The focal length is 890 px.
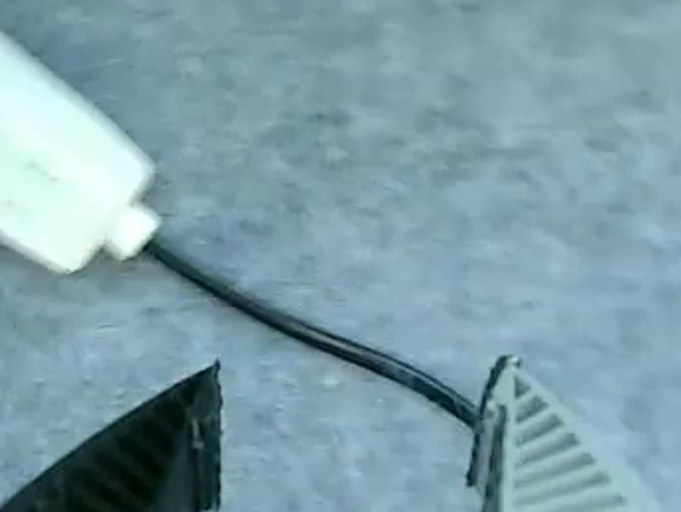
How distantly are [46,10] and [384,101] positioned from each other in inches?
2.92

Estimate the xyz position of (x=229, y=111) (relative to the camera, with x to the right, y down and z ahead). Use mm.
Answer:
(-24, -31, 193)

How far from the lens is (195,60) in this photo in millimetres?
189

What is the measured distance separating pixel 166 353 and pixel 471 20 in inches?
4.02

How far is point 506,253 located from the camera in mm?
205

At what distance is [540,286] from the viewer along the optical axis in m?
0.207

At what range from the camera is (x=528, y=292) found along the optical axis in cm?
20.8

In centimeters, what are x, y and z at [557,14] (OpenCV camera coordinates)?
(4.4, -4.9, 18.8)

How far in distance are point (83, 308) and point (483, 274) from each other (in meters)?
0.094

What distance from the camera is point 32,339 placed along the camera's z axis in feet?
0.686

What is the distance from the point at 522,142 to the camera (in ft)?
0.645

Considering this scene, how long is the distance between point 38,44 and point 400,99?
3.09 inches

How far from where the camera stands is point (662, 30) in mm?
190

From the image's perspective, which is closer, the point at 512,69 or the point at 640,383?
the point at 512,69

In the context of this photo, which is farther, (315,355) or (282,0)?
(315,355)

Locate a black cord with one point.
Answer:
[300, 331]

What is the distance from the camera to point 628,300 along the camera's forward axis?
0.209 metres
